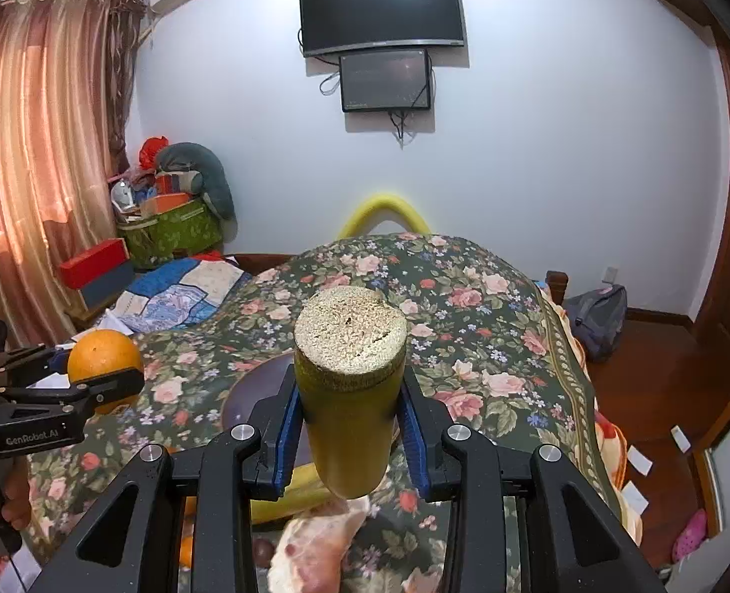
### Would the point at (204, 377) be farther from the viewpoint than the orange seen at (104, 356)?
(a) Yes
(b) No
a

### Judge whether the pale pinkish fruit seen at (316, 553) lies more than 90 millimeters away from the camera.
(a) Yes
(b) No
a

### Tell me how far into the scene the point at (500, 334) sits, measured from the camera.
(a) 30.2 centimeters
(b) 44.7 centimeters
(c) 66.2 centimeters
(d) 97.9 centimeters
b

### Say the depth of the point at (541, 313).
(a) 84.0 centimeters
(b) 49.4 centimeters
b

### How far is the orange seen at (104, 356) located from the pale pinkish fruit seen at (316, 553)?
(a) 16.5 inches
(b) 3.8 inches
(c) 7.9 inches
c

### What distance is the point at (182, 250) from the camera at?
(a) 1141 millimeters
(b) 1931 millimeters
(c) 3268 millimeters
a

